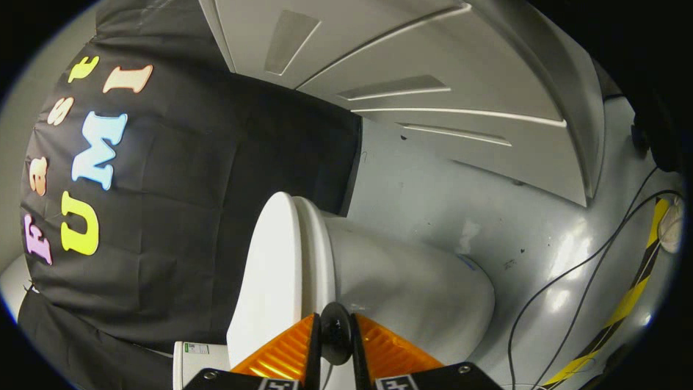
the grey floor located at column 520, row 220–the spot at pixel column 385, row 144 distance ... 60.6 centimetres
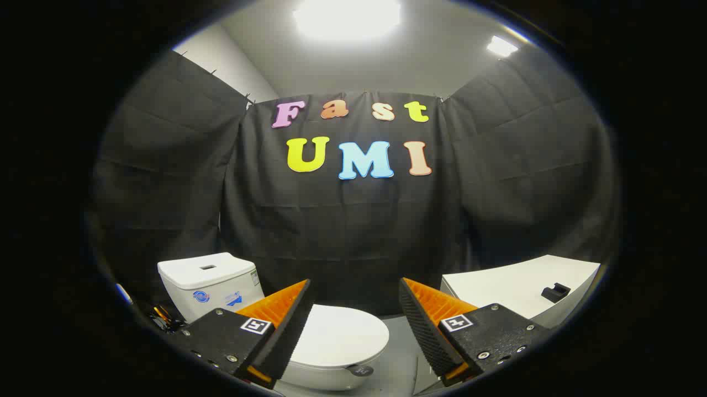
the spot at pixel column 394, row 253–the spot at pixel column 212, row 236 distance ... 117.4 centimetres
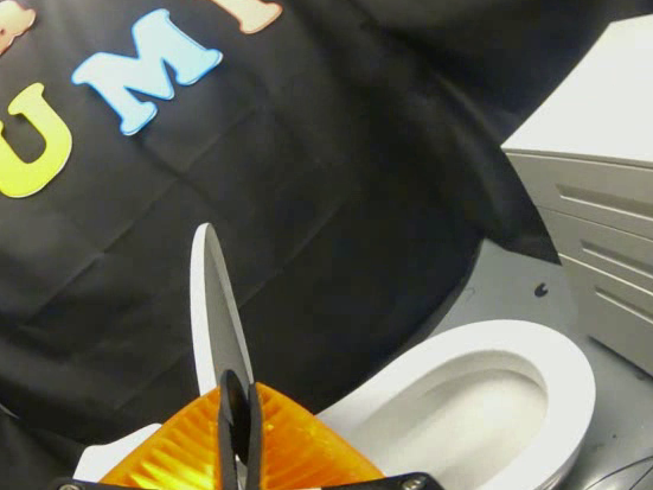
the black cloth wall located at column 237, row 175–the spot at pixel column 301, row 369 distance ... 63.6 centimetres
